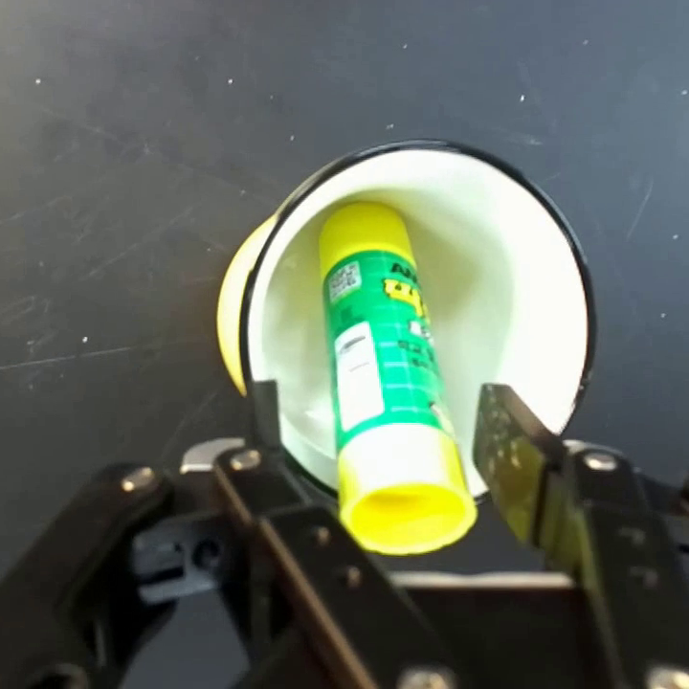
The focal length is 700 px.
More than 5 cm wide: is that true of the glue stick? (yes/no) -> No
How far is the glue stick from me, looking through this camera? -> 15.2 cm
